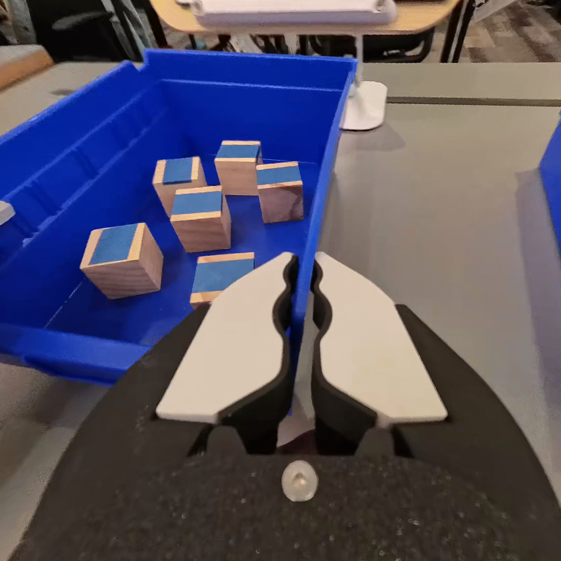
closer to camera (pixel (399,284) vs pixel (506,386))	pixel (506,386)
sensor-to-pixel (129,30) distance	105.1 centimetres
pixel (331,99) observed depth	28.5 centimetres
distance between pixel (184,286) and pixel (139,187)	12.7 centimetres
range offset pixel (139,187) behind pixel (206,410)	23.4 centimetres
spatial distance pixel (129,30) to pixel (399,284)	134.0 centimetres
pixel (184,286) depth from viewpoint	24.3 centimetres
